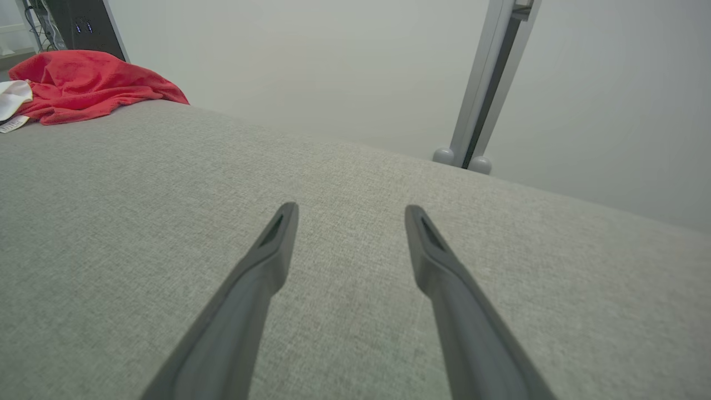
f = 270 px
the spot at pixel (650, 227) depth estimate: 0.208m.
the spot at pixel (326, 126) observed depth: 0.630m.
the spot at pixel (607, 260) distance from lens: 0.171m.
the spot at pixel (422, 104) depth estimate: 0.513m.
